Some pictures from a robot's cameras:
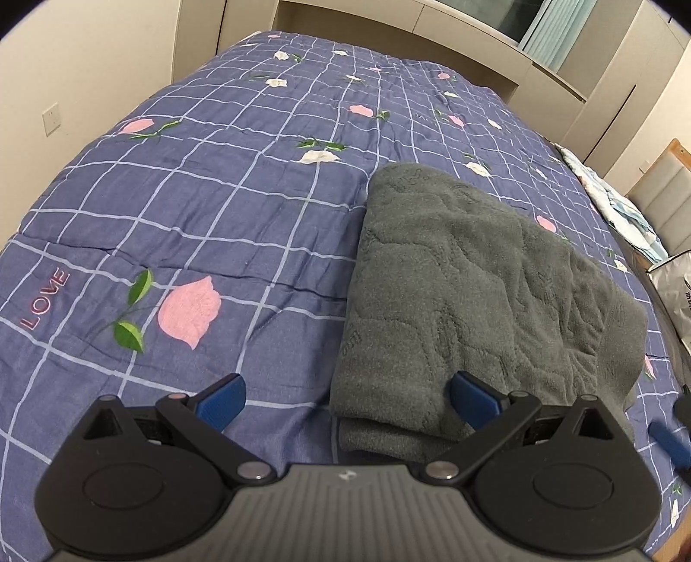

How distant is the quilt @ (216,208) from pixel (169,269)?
Looks like 7.5 centimetres.

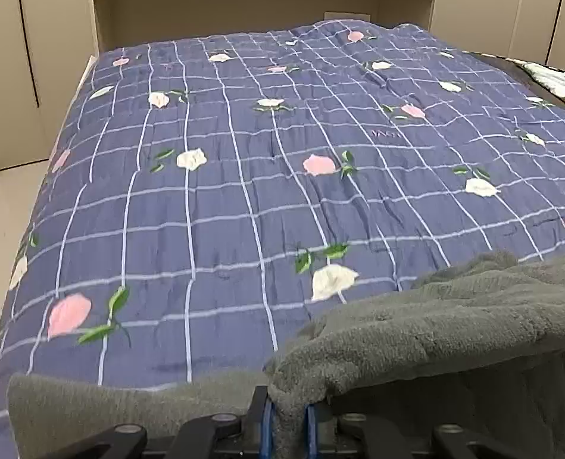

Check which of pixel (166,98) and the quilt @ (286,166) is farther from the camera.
It's pixel (166,98).

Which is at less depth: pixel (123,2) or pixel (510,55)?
Pixel (123,2) is nearer the lens.

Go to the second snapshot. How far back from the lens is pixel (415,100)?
About 79.0 centimetres from the camera.

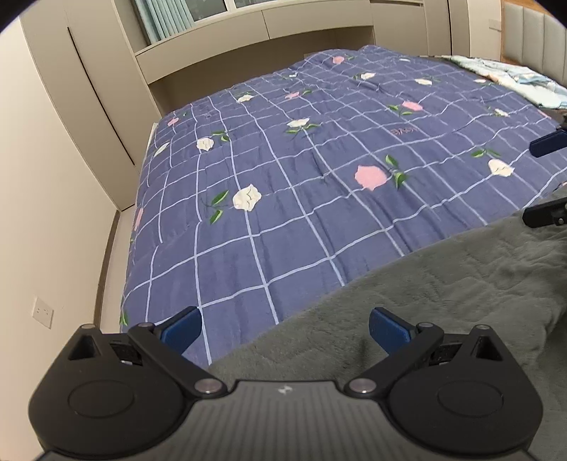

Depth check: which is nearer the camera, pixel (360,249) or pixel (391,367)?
Pixel (391,367) sits closer.

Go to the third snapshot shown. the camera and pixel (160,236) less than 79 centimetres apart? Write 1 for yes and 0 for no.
1

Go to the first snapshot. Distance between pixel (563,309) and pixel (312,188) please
It's about 24.9 centimetres.

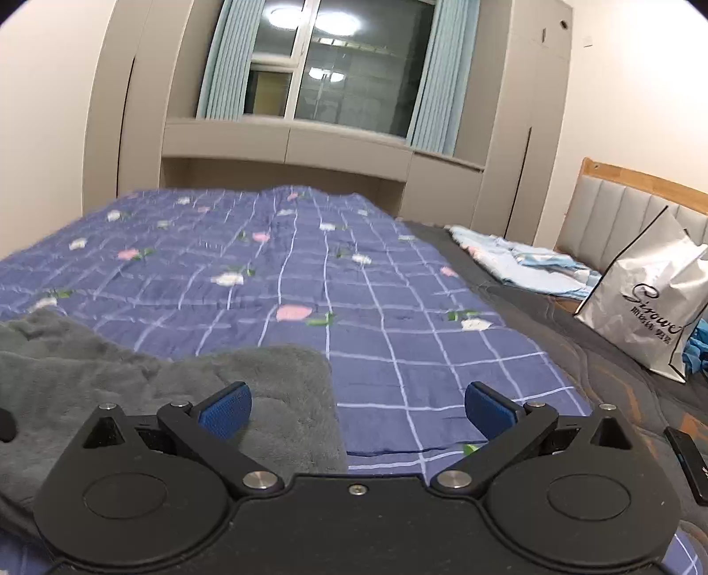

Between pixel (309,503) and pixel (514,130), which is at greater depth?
Pixel (514,130), by depth.

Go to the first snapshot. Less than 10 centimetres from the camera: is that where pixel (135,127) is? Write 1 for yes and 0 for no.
0

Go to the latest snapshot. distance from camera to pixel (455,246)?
That's 107.7 centimetres.

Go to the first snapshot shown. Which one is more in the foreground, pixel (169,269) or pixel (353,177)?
Pixel (169,269).

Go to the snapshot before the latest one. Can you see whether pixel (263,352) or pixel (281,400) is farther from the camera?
Pixel (263,352), I'd say.

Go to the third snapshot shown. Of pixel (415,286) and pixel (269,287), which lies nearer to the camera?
It looks like pixel (415,286) is nearer.

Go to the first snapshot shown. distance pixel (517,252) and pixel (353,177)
Best guess: 19.3 centimetres.

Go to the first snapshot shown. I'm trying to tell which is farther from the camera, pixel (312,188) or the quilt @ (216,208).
Farther: pixel (312,188)

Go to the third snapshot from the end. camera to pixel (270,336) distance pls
34.5 centimetres, roughly.

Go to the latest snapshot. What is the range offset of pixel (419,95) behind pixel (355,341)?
Pixel (419,95) is farther by 154.5 centimetres.

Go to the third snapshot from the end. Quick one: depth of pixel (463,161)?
Its depth is about 61.1 centimetres.

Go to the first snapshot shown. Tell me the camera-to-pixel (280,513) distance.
About 4.8 centimetres from the camera.

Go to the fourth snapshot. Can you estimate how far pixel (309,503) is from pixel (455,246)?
Around 110.4 centimetres, point to point.

